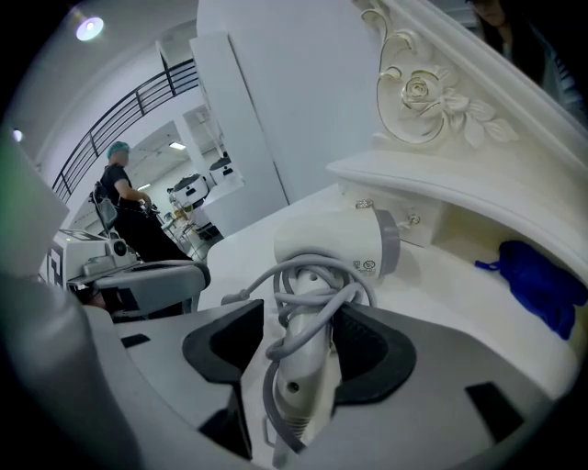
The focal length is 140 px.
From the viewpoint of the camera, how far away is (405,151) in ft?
0.597

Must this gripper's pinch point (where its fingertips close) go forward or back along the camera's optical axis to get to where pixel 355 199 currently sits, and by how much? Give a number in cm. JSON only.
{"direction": "forward", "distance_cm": 10.0}

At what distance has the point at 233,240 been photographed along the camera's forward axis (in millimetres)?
318

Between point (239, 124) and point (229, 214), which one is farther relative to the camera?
point (229, 214)

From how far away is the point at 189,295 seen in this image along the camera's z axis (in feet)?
0.284

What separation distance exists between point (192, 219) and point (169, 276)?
231.1cm

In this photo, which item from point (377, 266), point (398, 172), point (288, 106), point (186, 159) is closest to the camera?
point (377, 266)

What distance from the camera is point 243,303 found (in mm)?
82

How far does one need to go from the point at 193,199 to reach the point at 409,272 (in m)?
2.510

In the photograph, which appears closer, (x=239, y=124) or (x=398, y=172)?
(x=398, y=172)

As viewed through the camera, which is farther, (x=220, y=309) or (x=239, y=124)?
(x=239, y=124)

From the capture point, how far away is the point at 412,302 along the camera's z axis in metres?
0.110

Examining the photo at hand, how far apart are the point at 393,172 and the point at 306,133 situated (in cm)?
42.9

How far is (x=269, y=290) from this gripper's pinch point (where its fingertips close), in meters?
0.084

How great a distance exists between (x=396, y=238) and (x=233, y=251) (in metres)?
0.288

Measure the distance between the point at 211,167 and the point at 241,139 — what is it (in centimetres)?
164.4

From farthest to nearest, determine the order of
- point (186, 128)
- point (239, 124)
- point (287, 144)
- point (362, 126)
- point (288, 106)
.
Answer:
1. point (186, 128)
2. point (239, 124)
3. point (287, 144)
4. point (288, 106)
5. point (362, 126)

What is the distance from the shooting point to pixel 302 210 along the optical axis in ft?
1.082

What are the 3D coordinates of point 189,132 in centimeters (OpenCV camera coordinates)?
(-209.0, -199.2, 196.8)

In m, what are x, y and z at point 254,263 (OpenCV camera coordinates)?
(-0.075, 0.054, 0.238)

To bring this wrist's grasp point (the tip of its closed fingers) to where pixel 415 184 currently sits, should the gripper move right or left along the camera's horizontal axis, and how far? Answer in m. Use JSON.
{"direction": "right", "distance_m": 0.121}

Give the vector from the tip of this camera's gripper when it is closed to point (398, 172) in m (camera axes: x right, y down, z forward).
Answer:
(0.124, -0.124, 0.024)

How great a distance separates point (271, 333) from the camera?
0.434ft

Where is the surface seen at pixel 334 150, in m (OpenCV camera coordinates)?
(0.115, -0.248, 0.367)

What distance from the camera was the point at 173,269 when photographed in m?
0.083

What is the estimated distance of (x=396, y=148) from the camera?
0.637 feet

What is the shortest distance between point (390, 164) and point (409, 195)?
2.53 inches
